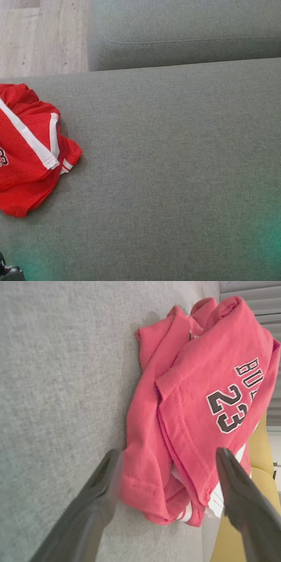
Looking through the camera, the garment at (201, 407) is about 7.0 in away.
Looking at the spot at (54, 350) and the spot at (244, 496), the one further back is the spot at (54, 350).
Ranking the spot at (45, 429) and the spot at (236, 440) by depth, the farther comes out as the spot at (236, 440).
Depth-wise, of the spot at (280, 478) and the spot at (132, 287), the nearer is the spot at (132, 287).
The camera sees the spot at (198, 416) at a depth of 7.1 in.
